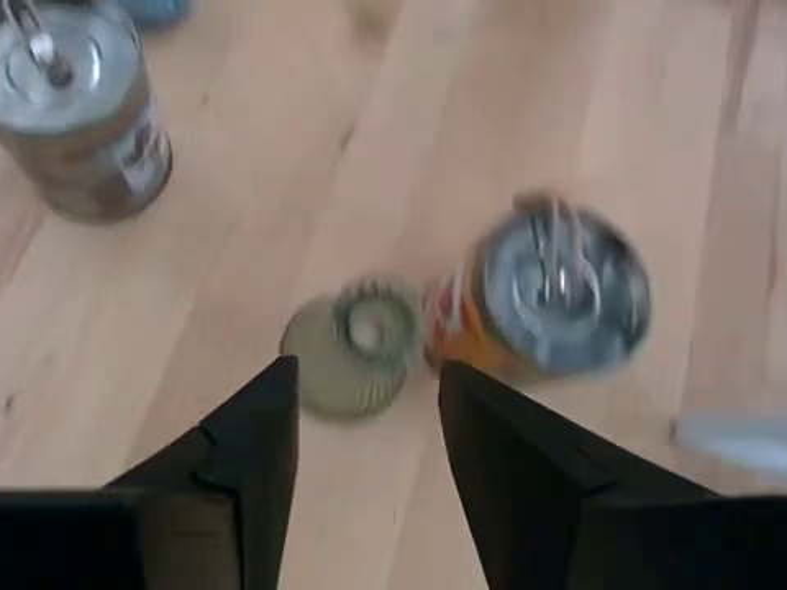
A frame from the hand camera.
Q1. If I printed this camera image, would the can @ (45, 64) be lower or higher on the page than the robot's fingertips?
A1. higher

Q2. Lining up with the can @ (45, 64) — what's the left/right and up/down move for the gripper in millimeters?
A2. 124 left, 67 up

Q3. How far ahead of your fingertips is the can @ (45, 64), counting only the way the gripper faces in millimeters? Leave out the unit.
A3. 137

